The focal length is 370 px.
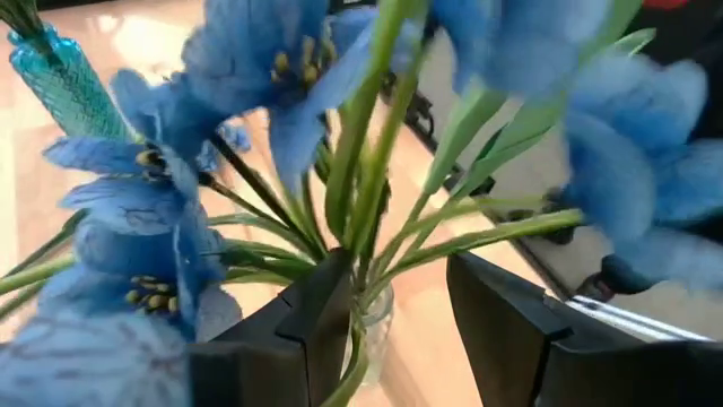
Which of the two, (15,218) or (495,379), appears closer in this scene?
(495,379)

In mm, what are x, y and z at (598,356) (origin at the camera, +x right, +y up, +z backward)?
(30, -19, -47)

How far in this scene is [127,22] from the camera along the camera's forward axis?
0.579 meters

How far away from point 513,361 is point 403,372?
0.260m

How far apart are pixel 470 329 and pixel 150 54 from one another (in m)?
0.617

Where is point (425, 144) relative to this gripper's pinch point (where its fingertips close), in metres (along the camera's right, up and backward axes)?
(0.067, 0.099, -0.354)

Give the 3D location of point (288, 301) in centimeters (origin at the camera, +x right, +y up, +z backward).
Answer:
(-1.5, -1.8, -7.1)

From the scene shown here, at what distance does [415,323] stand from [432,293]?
3.5 cm

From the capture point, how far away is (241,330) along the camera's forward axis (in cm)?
6.1

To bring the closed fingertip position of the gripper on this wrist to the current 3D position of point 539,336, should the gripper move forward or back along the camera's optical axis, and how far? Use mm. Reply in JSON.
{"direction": "back", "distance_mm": 50}

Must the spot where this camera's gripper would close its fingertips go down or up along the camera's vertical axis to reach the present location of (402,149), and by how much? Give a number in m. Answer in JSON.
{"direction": "up", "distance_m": 0.090}

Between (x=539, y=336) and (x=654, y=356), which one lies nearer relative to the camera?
(x=654, y=356)

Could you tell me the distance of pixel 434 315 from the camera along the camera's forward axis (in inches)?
13.20

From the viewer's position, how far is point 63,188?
0.383 metres

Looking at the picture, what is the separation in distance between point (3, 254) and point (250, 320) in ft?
1.364

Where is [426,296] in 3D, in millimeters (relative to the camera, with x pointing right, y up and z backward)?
(58, -84, -345)

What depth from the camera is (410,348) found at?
1.036 ft

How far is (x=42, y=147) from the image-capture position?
1.355 ft

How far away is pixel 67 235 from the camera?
348 millimetres

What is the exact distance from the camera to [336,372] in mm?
84

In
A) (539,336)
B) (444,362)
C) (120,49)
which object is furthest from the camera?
(120,49)

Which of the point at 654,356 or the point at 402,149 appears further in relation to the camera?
the point at 402,149

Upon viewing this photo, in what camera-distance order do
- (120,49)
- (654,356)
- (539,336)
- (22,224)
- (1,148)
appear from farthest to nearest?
(120,49) → (1,148) → (22,224) → (539,336) → (654,356)

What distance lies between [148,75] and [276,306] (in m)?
0.560

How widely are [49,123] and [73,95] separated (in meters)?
0.132

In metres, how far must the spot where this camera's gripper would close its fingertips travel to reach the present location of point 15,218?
0.435

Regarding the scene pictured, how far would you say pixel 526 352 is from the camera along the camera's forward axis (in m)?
0.064
